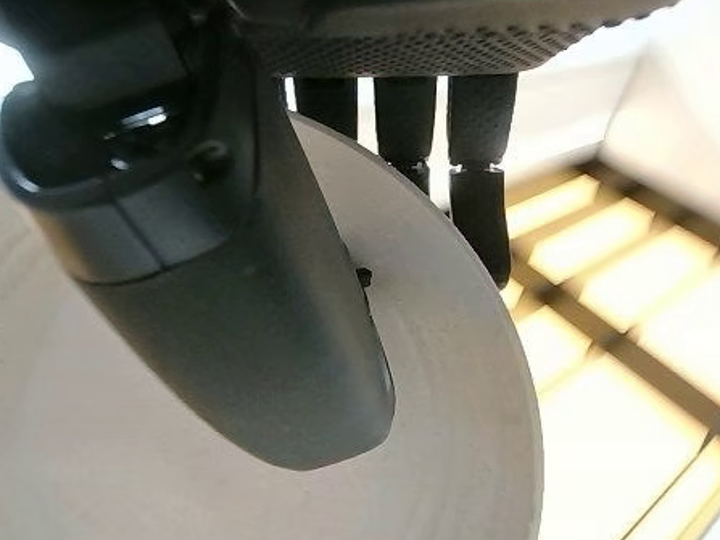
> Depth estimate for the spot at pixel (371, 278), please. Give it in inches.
I'd say 5.0 in.
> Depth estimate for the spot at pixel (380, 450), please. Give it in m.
Its depth is about 0.143 m.
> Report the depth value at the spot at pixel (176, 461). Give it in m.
The spot at pixel (176, 461) sits about 0.151 m away.
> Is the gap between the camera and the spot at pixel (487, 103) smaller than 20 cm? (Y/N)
Y
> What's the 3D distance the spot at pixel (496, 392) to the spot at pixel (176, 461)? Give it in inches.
Looks like 4.0 in.
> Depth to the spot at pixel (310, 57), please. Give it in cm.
About 7.1 cm.
